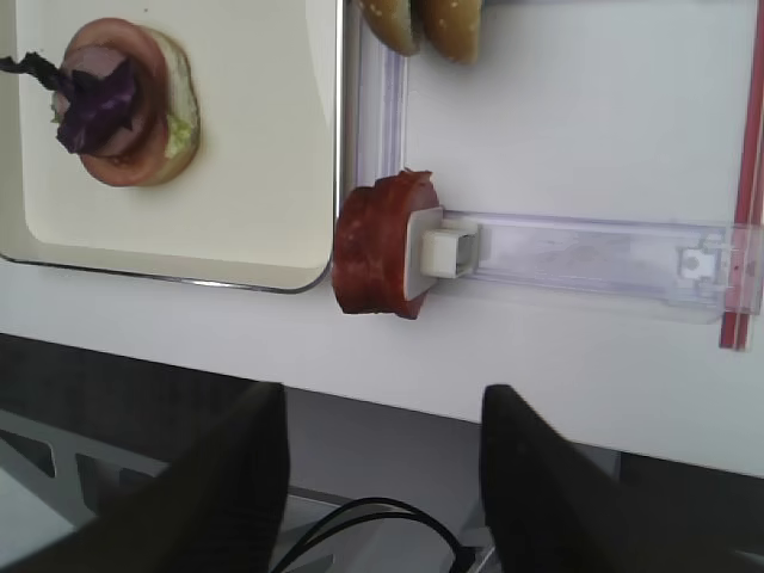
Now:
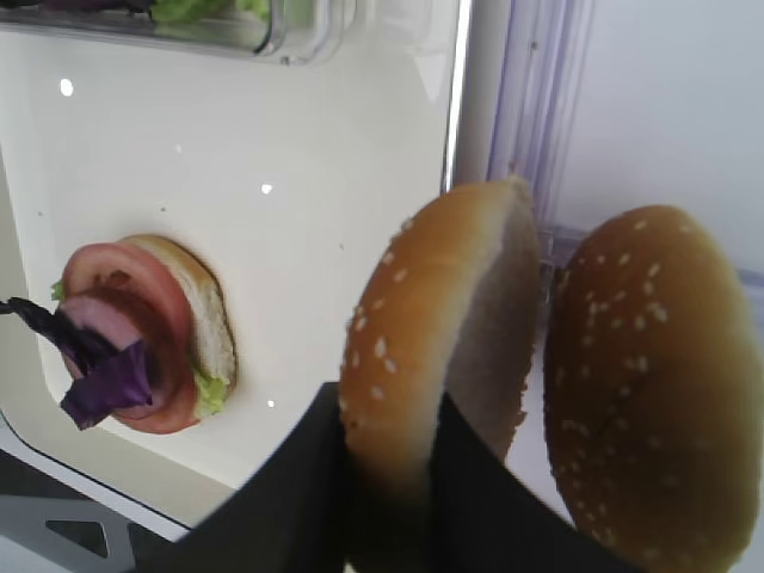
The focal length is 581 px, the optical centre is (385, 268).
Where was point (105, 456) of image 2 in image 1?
[78, 256]
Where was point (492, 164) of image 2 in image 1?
out of view
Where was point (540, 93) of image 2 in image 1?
out of view
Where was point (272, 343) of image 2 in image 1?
[229, 96]
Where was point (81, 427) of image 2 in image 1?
[73, 148]
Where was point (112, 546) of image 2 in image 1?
[59, 467]
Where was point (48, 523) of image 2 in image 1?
out of view
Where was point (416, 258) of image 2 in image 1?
out of view
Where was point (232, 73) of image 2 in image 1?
out of view
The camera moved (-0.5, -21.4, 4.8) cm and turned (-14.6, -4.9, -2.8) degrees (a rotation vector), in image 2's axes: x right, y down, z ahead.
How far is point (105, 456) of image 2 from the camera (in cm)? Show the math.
Match in image 1: (78, 256)
Lens distortion: small
With the camera's turn undone = (78, 256) rotated by (14.6, 4.9, 2.8) degrees = (133, 93)
Shift in y = 93 - 456 = -363 px
Pixels from centre = 93 - 268 = -175 px
Depth = (focal length * move down - pixels from centre * move ahead) / shift = (581 * (-21.4) - (-175) * 4.8) / (-363) = (-12433.4 - (-840)) / (-363) = -11593.4 / (-363) = 31.9 cm
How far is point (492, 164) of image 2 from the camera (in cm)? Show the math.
Match in image 1: out of view, so can't triangulate
Depth ~ 18.5 cm
